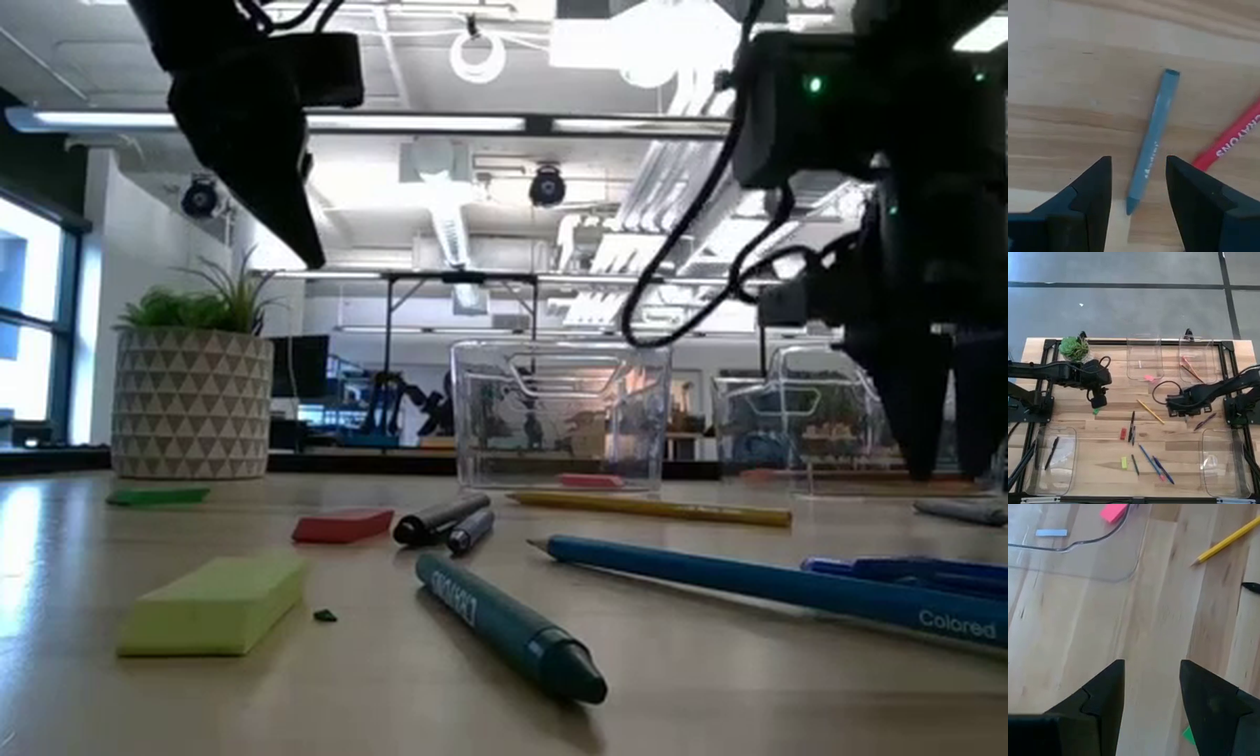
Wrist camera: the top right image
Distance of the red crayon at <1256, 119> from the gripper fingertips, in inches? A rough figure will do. 3 inches
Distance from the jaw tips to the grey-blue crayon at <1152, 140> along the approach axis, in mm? 24 millimetres
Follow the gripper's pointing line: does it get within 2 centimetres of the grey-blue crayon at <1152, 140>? yes
